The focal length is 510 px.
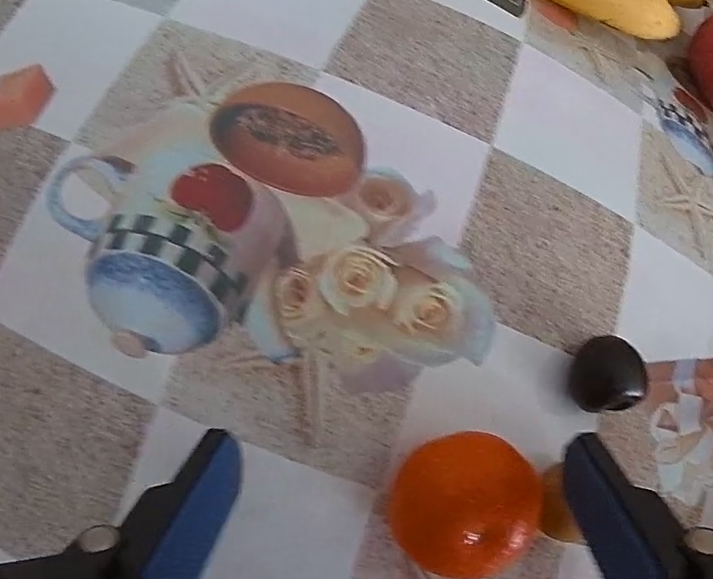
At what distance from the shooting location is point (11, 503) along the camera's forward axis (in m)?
0.112

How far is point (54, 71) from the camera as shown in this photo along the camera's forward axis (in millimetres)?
150

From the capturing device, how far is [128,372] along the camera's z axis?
13.1 centimetres

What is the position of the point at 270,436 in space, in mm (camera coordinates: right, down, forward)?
(-24, 40, 135)

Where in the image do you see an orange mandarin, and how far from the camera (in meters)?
(465, 506), 0.108 meters

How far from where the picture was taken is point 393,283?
155 millimetres

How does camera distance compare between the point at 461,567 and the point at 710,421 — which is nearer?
the point at 461,567

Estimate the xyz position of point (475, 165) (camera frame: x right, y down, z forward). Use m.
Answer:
(0.041, -0.044, 0.172)

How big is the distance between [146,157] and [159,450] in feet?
0.292

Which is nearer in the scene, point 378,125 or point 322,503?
point 322,503

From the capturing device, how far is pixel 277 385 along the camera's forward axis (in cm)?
14.0

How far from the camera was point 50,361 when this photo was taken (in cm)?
12.7

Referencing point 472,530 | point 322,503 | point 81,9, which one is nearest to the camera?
point 472,530

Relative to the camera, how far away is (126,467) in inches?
4.87

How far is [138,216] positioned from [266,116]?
0.175 ft

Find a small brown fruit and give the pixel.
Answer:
(557, 502)

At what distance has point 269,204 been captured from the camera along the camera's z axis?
0.505ft

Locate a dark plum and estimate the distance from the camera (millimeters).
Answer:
[607, 373], 141 millimeters

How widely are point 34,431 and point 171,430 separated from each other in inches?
1.66

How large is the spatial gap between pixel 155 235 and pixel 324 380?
6.6cm
